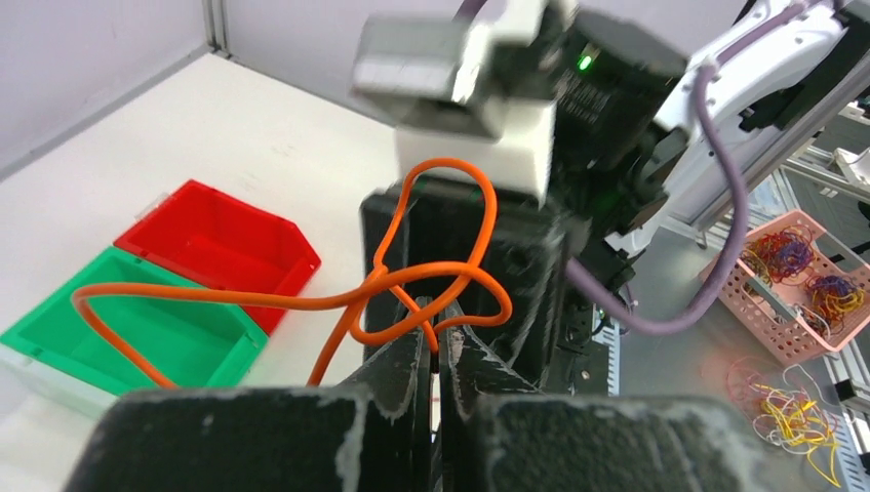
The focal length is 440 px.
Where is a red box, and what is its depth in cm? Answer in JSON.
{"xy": [228, 245], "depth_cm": 57.3}
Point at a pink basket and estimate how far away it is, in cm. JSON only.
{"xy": [789, 338], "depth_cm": 67.9}
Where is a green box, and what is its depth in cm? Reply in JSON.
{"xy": [200, 340], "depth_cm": 49.0}
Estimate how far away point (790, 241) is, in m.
0.821
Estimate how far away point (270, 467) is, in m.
0.030
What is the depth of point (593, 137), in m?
0.201
